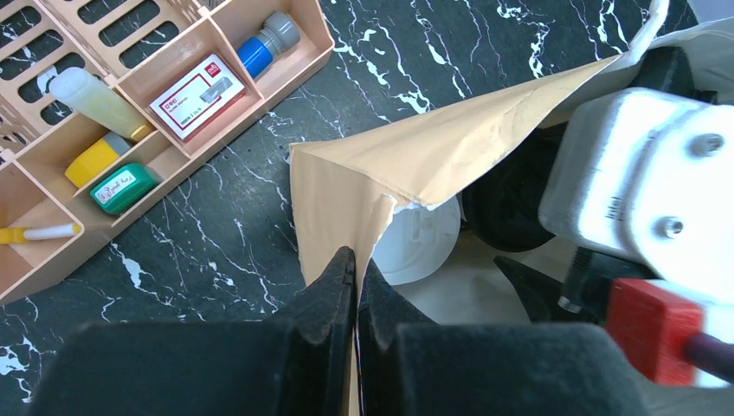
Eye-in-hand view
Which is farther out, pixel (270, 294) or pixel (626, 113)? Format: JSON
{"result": "pixel (270, 294)"}
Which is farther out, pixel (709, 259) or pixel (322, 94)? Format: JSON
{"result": "pixel (322, 94)"}
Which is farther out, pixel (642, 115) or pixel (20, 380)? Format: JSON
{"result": "pixel (20, 380)"}
